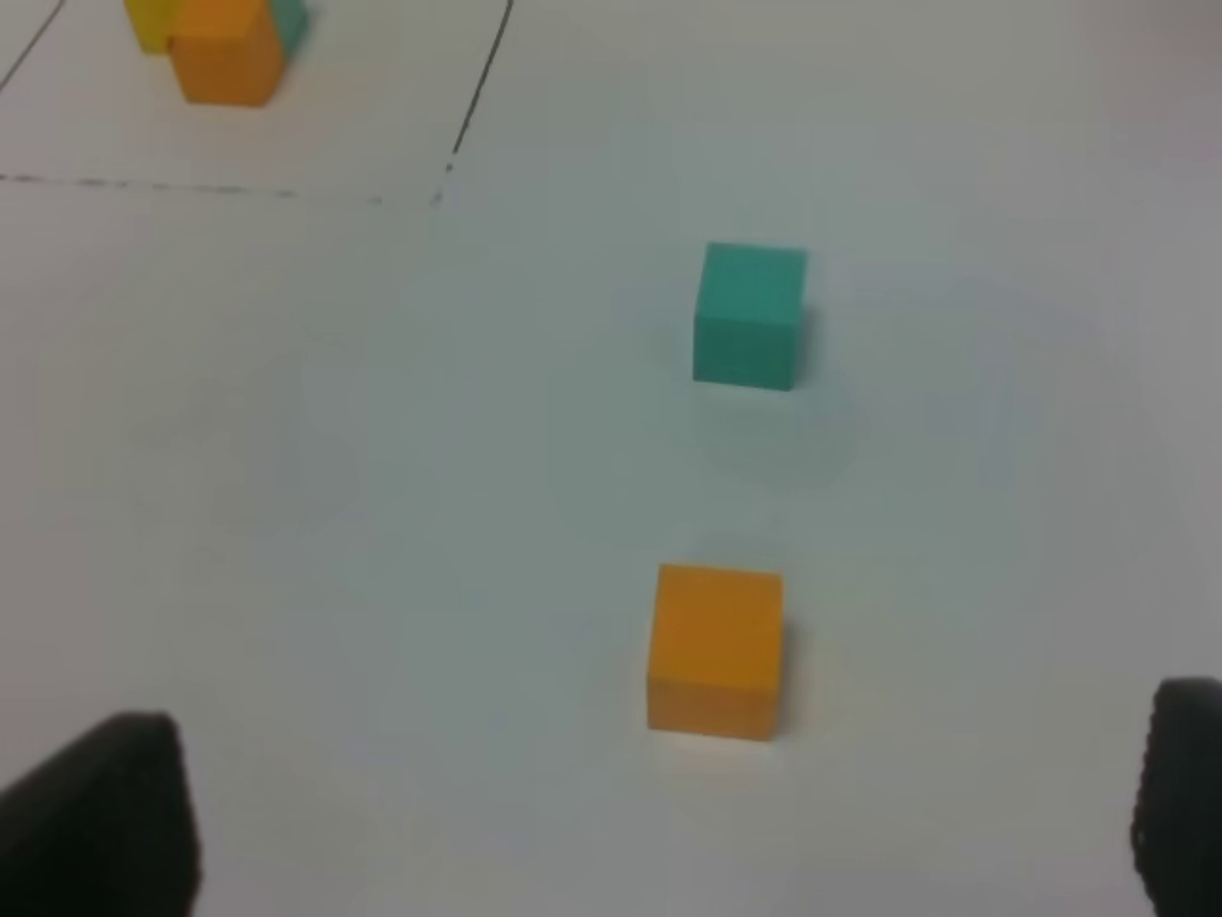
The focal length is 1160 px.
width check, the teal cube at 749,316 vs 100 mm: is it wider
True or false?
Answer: false
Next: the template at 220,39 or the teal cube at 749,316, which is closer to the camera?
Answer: the teal cube
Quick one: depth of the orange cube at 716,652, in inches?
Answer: around 14.0 in
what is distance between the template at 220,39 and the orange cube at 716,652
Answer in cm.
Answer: around 39.2 cm
